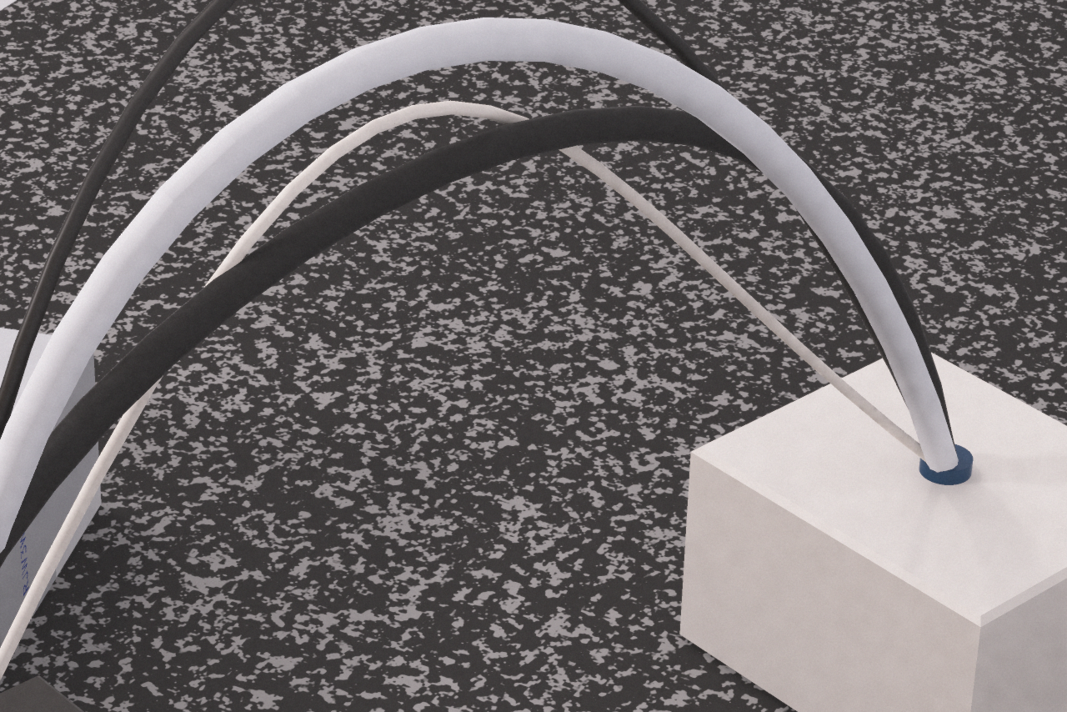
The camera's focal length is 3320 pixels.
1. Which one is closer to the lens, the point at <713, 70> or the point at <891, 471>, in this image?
point at <891, 471>
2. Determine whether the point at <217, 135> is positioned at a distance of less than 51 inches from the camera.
Yes.
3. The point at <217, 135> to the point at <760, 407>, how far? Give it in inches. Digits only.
20
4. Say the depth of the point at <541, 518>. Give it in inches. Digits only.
43
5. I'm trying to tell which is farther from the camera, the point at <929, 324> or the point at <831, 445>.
point at <929, 324>
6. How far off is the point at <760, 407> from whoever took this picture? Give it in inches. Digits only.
46
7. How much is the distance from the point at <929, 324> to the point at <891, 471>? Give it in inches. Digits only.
9
